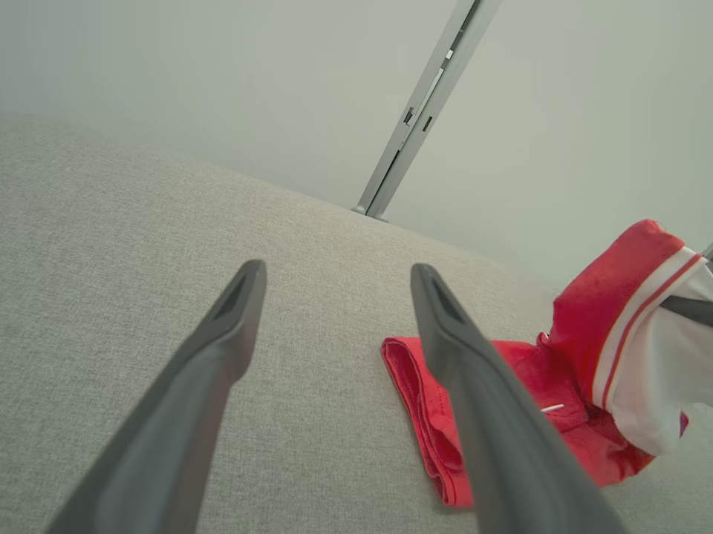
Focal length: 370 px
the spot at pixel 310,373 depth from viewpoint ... 25.9 centimetres
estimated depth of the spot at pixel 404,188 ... 91.3 centimetres
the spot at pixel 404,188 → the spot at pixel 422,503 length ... 76.9 centimetres
